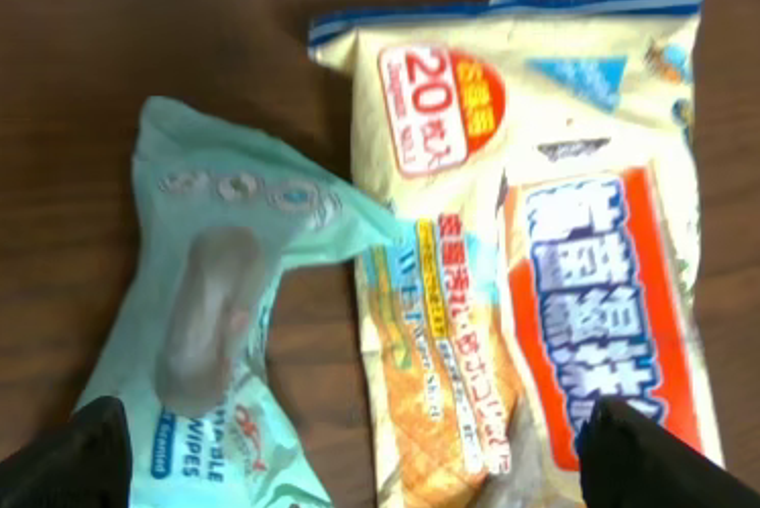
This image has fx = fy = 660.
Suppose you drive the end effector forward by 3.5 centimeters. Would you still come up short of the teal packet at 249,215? Yes.
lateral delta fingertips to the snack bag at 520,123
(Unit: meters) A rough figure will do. I'd say 0.05 meters right.
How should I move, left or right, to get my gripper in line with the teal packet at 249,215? Left, that's it.
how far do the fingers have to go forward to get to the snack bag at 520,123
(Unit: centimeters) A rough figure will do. 10 centimeters or so.
